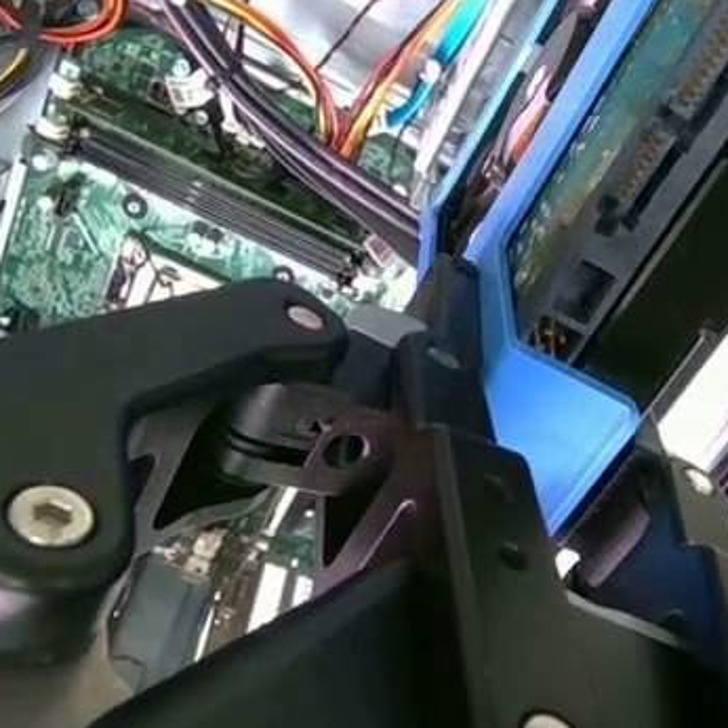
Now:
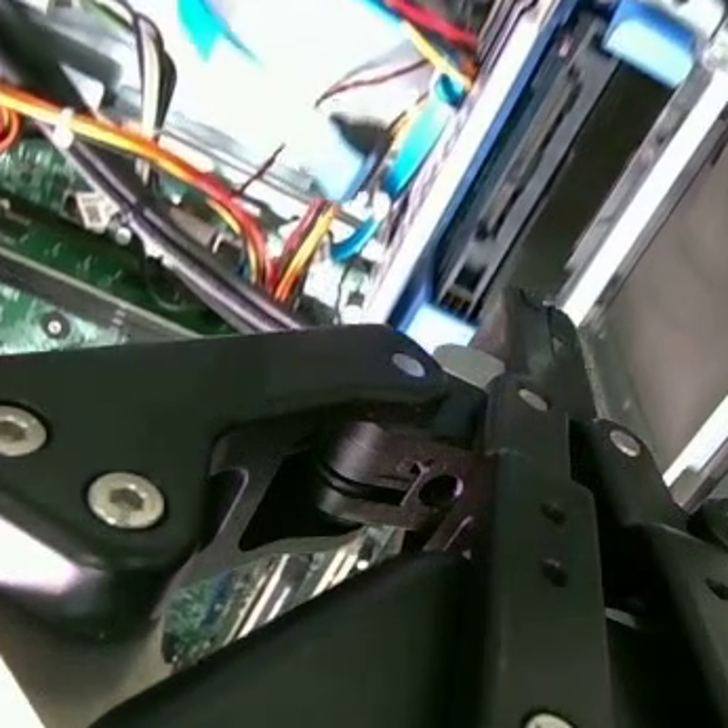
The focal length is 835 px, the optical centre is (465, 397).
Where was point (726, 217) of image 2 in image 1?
hidden
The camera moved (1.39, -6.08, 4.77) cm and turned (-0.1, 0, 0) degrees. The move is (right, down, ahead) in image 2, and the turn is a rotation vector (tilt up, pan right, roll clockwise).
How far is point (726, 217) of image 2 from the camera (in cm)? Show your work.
Match in image 1: hidden, so can't triangulate
Depth ≈ 27.8 cm
